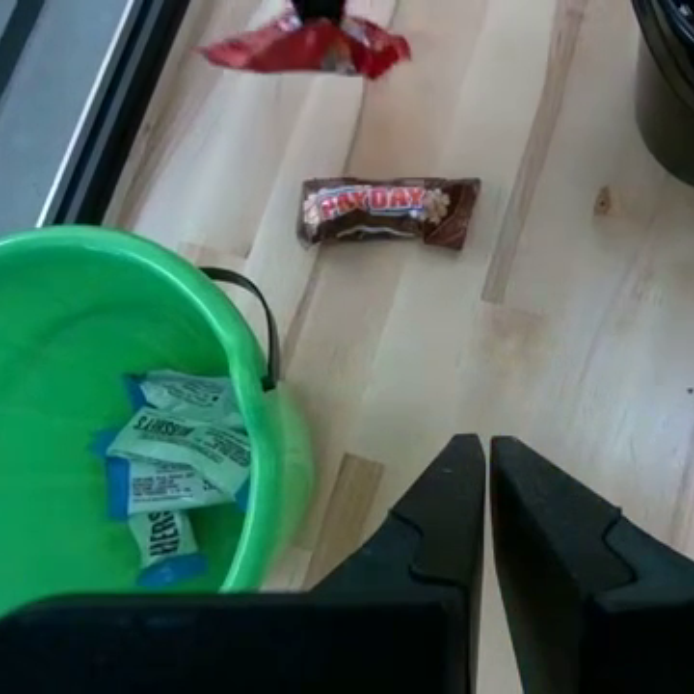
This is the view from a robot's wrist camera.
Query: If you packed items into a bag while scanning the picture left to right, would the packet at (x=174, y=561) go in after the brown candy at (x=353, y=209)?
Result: no
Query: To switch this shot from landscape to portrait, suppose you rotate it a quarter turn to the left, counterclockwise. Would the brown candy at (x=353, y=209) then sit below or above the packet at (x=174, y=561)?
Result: above
